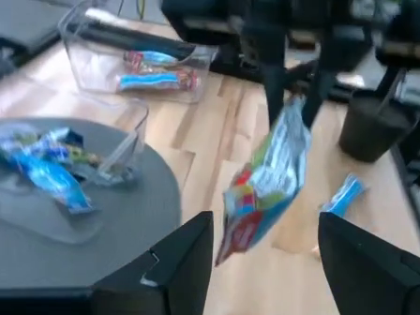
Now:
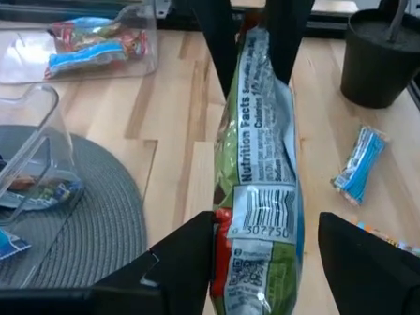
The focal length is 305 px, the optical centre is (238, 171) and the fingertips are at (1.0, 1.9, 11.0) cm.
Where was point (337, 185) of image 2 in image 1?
[323, 209]
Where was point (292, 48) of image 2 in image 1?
[315, 108]
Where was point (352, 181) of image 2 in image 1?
[335, 208]
